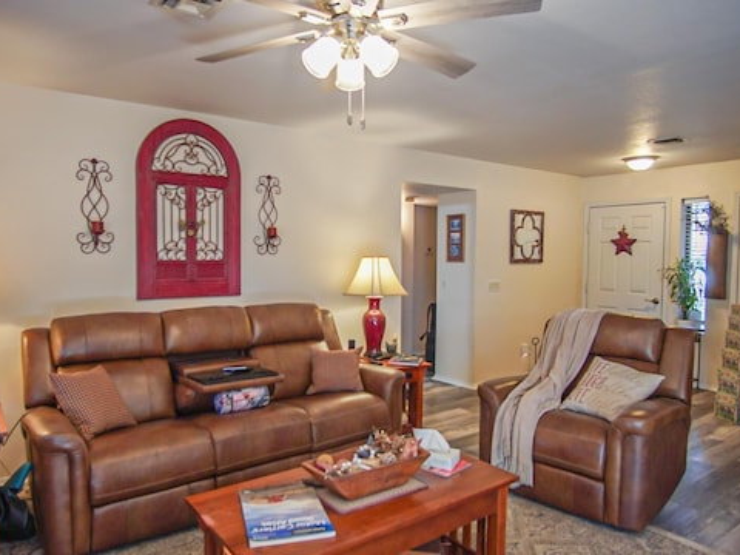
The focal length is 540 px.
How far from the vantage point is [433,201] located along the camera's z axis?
22.2 ft

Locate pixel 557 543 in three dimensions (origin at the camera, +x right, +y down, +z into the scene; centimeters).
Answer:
(91, 131, 270)

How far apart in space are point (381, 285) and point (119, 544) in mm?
2517

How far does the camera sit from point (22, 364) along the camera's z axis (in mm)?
2874

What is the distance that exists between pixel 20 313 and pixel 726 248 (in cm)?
615

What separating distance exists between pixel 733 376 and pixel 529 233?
2.31m

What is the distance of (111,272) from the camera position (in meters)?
3.37

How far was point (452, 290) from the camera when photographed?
5906 millimetres

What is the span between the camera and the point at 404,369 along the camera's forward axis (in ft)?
13.3

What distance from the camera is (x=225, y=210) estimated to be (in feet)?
12.5

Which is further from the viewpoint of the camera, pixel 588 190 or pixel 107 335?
pixel 588 190

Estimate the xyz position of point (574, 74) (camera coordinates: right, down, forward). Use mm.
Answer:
(1075, -1072, 2914)

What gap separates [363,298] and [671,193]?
12.2ft

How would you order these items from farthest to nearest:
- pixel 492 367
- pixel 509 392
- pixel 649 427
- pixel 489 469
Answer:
pixel 492 367 > pixel 509 392 > pixel 649 427 > pixel 489 469

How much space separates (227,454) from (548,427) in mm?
1750

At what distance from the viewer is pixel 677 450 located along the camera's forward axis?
3061 millimetres

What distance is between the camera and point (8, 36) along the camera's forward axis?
231 centimetres

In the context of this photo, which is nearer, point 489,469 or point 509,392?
point 489,469

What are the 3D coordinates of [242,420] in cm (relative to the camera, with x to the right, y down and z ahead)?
(-70, 78, 293)

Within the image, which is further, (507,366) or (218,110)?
(507,366)

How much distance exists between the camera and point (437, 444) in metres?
2.32

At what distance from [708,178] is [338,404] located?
472cm

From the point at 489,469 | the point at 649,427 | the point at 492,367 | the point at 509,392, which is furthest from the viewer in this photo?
the point at 492,367
